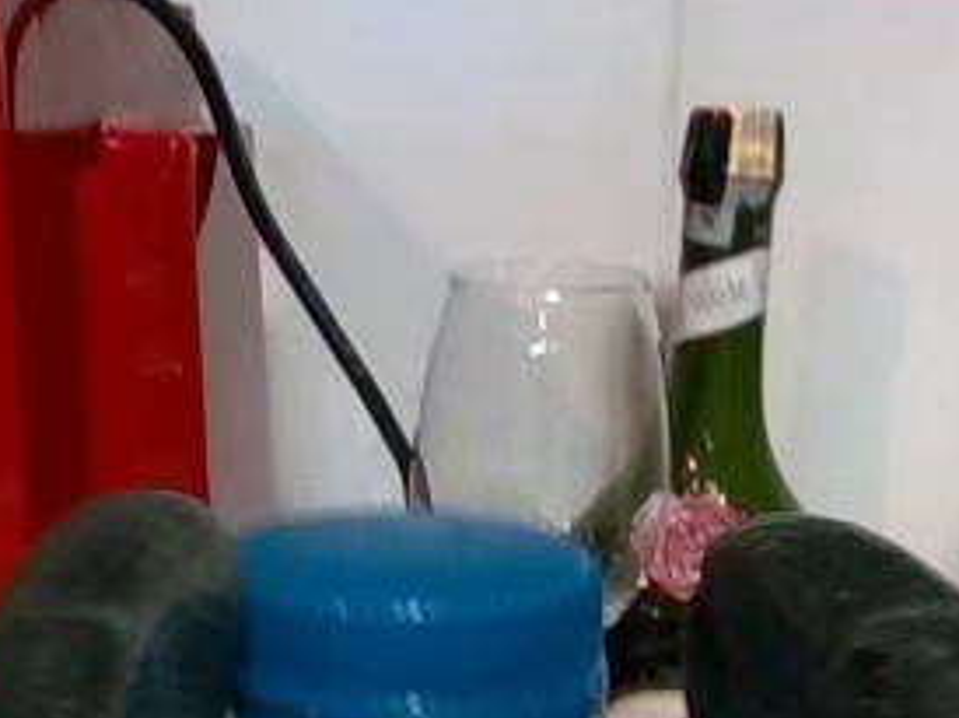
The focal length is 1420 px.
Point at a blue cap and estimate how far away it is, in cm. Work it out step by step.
Pixel: (414, 639)
Endpoints: (248, 633), (601, 641)
Size in the image = √((601 − 248)² + (641 − 633)²) = 353 px
Actual size ≈ 2.6 cm
Depth = focal length × actual size / size in the image = 1420 × 2.6 / 353 = 10.5 cm
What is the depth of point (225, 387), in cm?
41.9
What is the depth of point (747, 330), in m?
0.447
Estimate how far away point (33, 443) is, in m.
0.349
